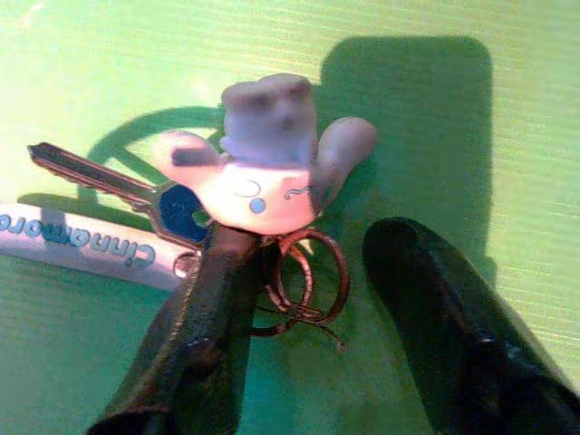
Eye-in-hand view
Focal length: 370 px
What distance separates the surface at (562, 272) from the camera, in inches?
Approximately 4.0 inches.

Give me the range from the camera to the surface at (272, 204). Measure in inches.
About 3.2 inches.

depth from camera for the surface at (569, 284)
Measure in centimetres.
The depth is 10.0 centimetres.

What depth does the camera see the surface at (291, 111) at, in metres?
Looks like 0.081 metres.

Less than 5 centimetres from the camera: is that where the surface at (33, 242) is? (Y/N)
N

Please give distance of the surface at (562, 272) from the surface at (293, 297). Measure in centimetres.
~7.4 centimetres

